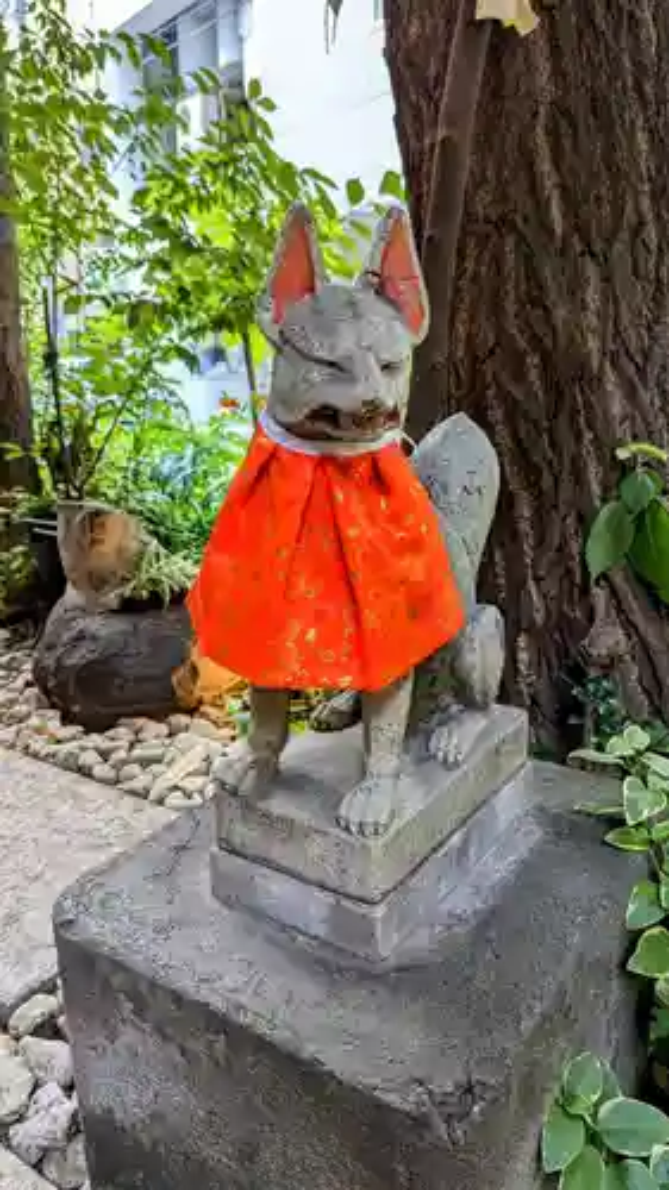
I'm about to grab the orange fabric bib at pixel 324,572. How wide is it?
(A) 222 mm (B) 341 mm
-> A
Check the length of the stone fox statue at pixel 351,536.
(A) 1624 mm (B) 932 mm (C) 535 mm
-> C
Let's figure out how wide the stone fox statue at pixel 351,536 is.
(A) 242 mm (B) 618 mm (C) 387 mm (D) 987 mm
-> A
